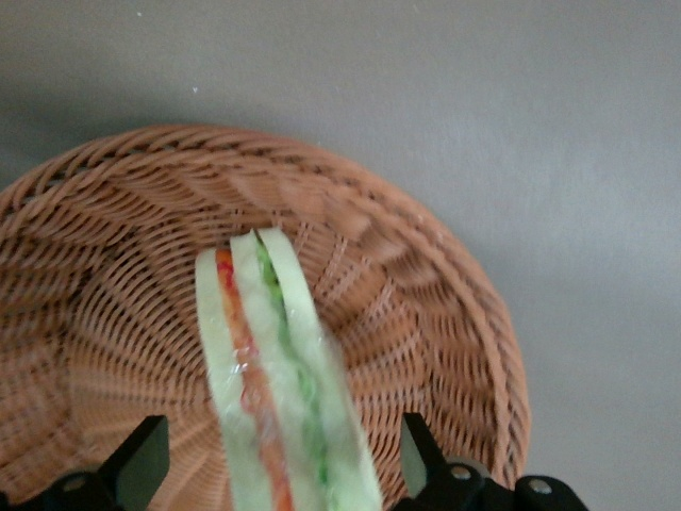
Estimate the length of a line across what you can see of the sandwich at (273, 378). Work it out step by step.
Real size ~ 5.4 cm
Opposite edges: (211, 391), (342, 365)
Size in the image = sqrt((342 - 211)**2 + (391 - 365)**2) = 134 px
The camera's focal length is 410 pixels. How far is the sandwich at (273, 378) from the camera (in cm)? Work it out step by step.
Distance from the camera = focal length * real size / size in the image = 410 * 5.4 / 134 = 16.5 cm
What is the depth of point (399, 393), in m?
0.234
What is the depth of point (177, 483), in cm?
25.4
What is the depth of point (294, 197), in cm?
19.1
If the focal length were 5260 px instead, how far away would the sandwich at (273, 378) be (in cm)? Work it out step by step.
Distance from the camera = focal length * real size / size in the image = 5260 * 5.4 / 134 = 212.0 cm
